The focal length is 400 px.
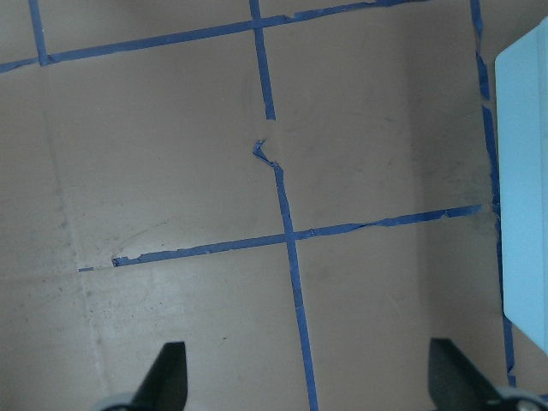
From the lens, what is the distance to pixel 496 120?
17.34 inches

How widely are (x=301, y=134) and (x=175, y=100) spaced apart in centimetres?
14.6

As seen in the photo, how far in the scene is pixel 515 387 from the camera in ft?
1.555

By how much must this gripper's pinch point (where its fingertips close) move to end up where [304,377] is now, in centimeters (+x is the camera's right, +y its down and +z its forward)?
(2.0, 15.0, 31.8)

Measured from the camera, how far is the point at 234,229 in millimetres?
459

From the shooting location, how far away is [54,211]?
46.0 centimetres

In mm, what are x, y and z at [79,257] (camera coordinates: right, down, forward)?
(-235, 64, 466)

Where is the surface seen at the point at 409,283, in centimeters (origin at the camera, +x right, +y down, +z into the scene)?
(15.3, 9.5, 46.3)

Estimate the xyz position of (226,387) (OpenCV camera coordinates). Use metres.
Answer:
(-0.064, 0.224, 0.480)

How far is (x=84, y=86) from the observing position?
0.444m

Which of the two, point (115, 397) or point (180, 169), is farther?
point (115, 397)

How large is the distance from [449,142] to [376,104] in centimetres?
9.3

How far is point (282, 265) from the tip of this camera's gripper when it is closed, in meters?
0.304

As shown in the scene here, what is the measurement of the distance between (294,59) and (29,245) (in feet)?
1.234

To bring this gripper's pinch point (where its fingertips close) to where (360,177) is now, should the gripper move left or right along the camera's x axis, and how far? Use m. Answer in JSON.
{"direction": "right", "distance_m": 0.082}

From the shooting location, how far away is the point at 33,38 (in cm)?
44.0

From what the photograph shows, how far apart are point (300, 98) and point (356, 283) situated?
0.732 ft

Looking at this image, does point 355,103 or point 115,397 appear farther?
point 115,397

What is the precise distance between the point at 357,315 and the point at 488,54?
32.9 cm

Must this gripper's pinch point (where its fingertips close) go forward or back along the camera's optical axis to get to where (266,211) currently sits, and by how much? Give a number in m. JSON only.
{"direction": "forward", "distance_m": 0.297}

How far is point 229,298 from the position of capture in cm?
46.8

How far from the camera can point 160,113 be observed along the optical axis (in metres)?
0.446

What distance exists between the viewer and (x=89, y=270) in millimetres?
467

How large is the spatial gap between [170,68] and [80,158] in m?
0.146

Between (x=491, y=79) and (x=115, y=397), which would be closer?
(x=491, y=79)
